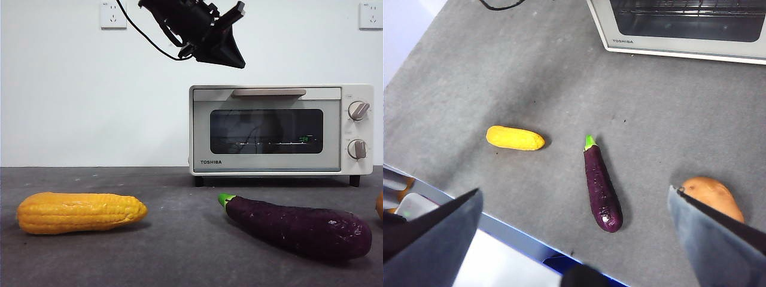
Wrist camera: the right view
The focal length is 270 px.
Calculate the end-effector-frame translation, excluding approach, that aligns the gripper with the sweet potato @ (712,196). right 172 mm, down 118 mm
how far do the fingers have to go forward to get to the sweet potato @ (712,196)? 184 mm
